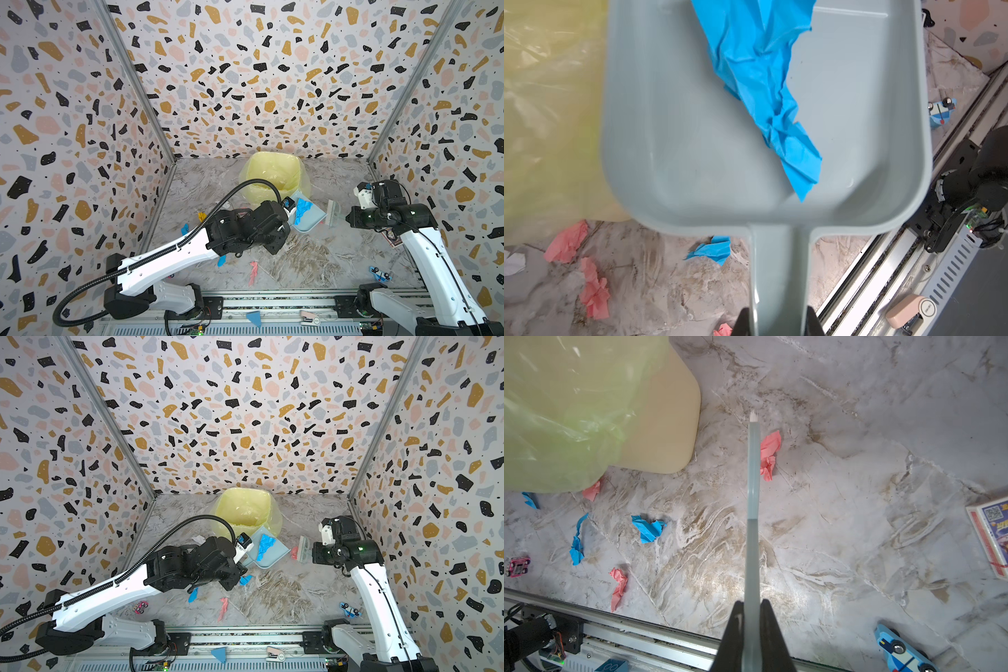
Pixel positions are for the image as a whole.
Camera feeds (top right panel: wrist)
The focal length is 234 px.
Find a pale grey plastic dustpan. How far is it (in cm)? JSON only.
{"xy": [698, 151], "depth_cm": 10.0}
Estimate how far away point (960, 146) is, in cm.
42.0
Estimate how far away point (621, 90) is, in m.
0.085
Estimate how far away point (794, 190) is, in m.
0.105
